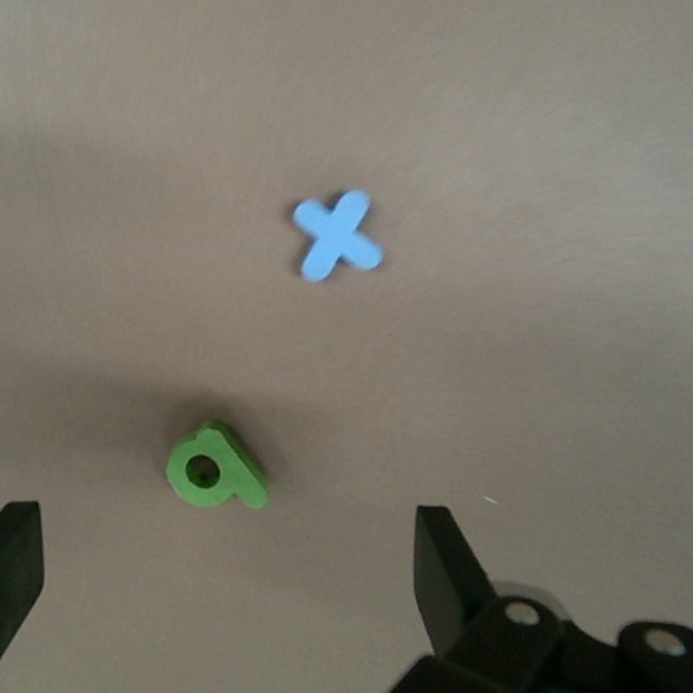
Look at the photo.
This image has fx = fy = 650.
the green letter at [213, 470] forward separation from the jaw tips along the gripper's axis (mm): 49
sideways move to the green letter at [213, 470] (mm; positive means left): 8
